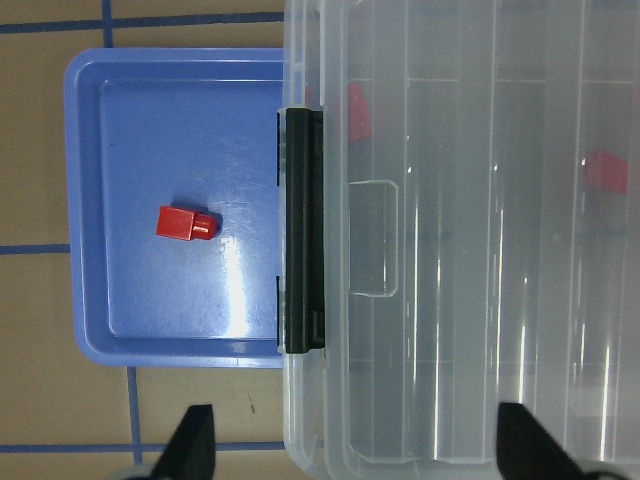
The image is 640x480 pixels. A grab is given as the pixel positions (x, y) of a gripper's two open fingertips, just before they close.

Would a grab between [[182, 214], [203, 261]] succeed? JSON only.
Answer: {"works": false, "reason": "finger_hits_object"}

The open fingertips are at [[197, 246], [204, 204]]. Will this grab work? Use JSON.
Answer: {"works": true}

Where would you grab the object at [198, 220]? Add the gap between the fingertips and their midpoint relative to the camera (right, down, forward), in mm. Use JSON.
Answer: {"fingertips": [[186, 247], [194, 199]], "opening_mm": 53, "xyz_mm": [-146, -17, 504]}

